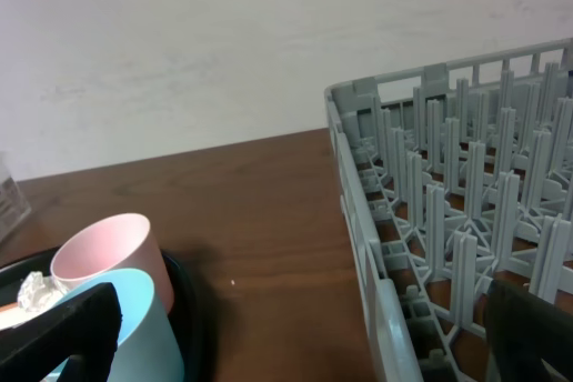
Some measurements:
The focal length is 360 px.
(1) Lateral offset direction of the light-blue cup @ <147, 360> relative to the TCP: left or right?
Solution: Left, no doubt.
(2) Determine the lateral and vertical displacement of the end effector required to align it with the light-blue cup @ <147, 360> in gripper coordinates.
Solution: Shift 9.1 centimeters to the left and 11.2 centimeters down.
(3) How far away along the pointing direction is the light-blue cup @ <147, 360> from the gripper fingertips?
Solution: Approx. 7.5 centimeters.
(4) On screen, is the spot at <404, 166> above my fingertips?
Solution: Yes.
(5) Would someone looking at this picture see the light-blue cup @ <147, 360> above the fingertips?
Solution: No.
